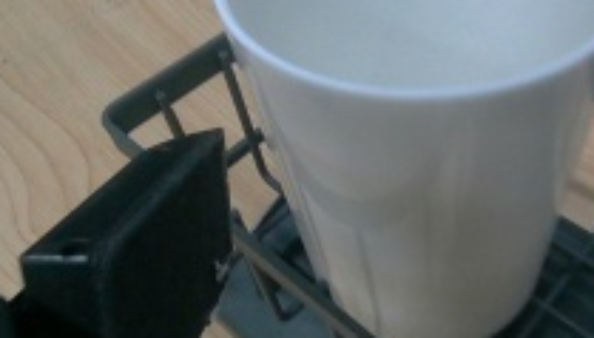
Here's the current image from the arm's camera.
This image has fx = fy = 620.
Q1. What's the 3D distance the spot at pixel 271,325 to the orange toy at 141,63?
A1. This image doesn't seem to have an orange toy in it.

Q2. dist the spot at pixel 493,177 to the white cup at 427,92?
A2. About 25 mm

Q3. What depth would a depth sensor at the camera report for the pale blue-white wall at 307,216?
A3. There isn't a pale blue-white wall in this view.

